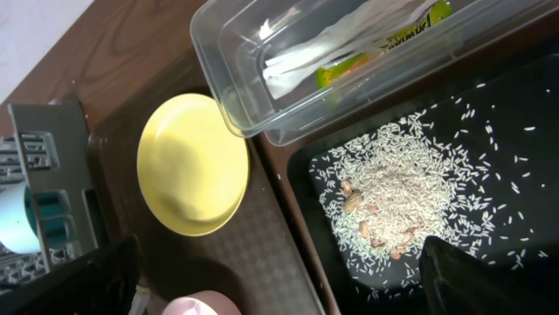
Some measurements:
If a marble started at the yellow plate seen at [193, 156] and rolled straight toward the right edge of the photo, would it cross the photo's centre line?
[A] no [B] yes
B
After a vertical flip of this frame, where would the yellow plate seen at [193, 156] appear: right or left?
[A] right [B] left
B
